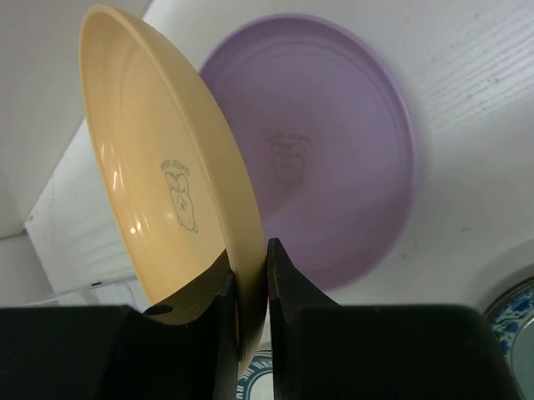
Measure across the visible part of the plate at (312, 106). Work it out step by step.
Physical size ≈ 19.4 cm
Opposite edges: (273, 16), (373, 266)
Size in pixels = √((373 - 273)² + (266 - 16)²) = 269 px
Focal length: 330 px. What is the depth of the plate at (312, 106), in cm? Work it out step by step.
Depth = focal length · physical size / size in pixels = 330 · 19.4 / 269 = 23.8 cm
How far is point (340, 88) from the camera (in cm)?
22.1
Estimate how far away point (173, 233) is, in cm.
21.4
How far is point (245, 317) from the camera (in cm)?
11.0
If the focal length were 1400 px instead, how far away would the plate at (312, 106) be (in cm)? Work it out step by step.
Depth = focal length · physical size / size in pixels = 1400 · 19.4 / 269 = 101.0 cm
